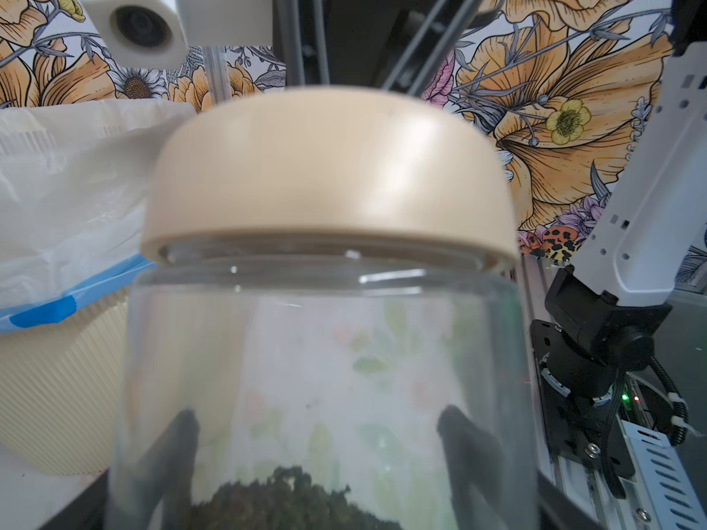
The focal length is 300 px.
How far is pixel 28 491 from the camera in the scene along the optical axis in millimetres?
264

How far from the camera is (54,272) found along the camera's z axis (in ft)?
0.48

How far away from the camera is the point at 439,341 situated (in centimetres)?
5.6

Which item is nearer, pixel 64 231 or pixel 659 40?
pixel 64 231

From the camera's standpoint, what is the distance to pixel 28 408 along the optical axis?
215 millimetres

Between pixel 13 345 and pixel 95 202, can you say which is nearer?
pixel 95 202

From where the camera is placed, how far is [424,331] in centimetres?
5.5

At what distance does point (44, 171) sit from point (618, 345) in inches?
17.42

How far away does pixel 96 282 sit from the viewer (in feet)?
0.54

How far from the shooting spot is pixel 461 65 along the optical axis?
0.55m

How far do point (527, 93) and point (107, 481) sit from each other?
0.68m

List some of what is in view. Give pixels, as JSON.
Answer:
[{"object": "clear tan-lidded jar", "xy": [321, 367]}]

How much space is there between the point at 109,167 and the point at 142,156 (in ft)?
0.08

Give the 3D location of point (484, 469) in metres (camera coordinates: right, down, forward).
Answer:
(0.024, 0.035, 0.058)

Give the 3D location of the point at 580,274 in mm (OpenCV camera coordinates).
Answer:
(219, 8, 316)

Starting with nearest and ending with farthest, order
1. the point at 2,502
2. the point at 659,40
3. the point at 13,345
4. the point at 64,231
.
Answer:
1. the point at 64,231
2. the point at 13,345
3. the point at 2,502
4. the point at 659,40

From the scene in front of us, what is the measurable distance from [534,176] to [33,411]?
76.0 centimetres

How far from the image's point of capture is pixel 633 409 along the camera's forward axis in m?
0.39
